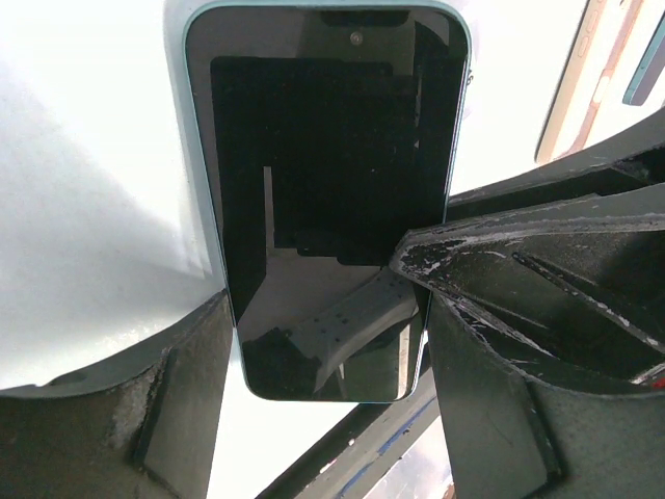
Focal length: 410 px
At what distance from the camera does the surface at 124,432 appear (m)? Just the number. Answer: 0.067
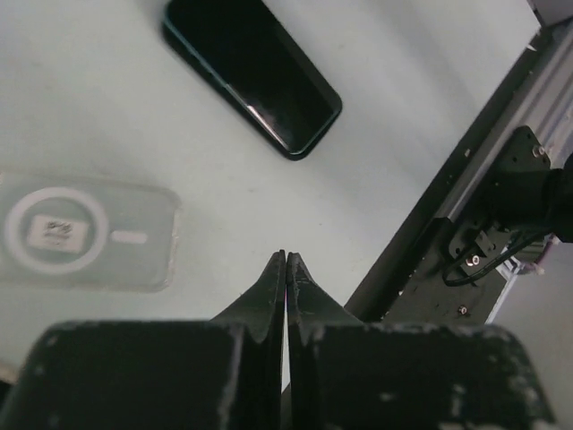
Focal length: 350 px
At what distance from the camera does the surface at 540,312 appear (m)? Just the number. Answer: 0.434
